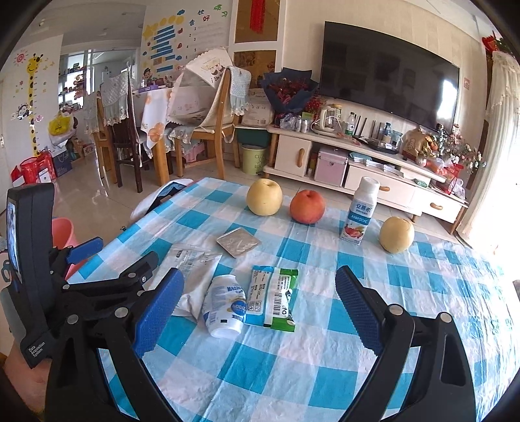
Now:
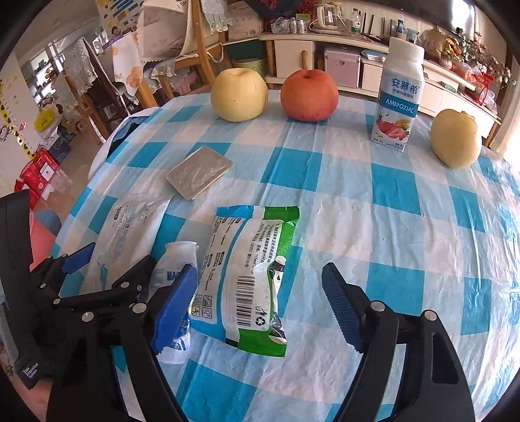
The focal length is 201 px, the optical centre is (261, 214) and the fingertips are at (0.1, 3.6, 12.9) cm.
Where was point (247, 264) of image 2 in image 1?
[278, 288]
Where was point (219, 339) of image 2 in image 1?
[259, 325]
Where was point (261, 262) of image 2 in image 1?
[284, 288]
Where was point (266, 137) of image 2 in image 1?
[278, 230]
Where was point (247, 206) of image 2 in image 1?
[271, 267]
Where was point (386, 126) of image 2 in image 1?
[349, 230]
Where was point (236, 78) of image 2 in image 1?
[268, 188]
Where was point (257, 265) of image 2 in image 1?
[282, 289]
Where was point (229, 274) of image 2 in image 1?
[270, 292]
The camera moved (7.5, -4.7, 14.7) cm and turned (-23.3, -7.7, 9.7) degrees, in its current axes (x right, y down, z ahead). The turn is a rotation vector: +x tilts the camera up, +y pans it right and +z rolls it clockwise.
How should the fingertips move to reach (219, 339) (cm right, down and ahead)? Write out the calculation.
Match in image 1: (259, 325)
Lens distortion: large, but it has little effect on this depth
With the camera's turn undone = (259, 325) rotated by (23.3, 7.7, -9.7) degrees = (295, 231)
Shift in y = 231 - 339 = -108 px
Pixels from centre = 231 - 214 = 17 px
Depth = (focal length × move down - pixels from centre × move ahead) / shift = (201 × (-4.7) - 17 × 14.7) / (-108) = (-944.7 - 249.9) / (-108) = -1194.6 / (-108) = 11.1 cm
Right of the camera ≈ -2.7 cm
Down from the camera ≈ 8.2 cm
Offset = (right, down, depth) - fingertips = (-2.7, 8.2, 11.1) - (0.1, 3.6, 12.9) = (-2.8, 4.6, -1.8) cm
Between the fingers? no
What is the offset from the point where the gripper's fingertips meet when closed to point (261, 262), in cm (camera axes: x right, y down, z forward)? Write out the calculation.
Match in image 1: (284, 288)
Lens distortion: too large to triangulate
Estimated depth ≈ 12.3 cm
Right of the camera = (x - centre x) × depth / focal length = (261 - 261) × 12.3 / 201 = 0.0 cm
Down from the camera = (y - centre y) × depth / focal length = (262 - 214) × 12.3 / 201 = 2.9 cm
Offset = (right, down, depth) - fingertips = (0.0, 2.9, 12.3) - (0.1, 3.6, 12.9) = (-0.1, -0.7, -0.6) cm
Between the fingers? yes
